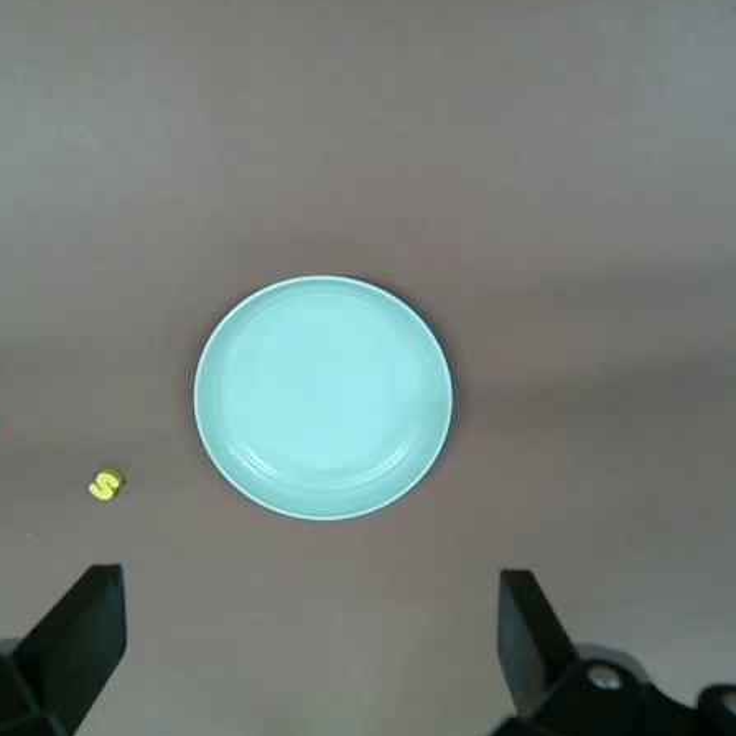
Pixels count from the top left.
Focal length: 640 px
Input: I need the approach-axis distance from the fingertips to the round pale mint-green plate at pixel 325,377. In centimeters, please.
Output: 34.4 cm.
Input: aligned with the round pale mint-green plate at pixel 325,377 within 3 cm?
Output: Yes.
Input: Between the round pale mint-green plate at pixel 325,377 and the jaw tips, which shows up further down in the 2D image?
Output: The jaw tips.
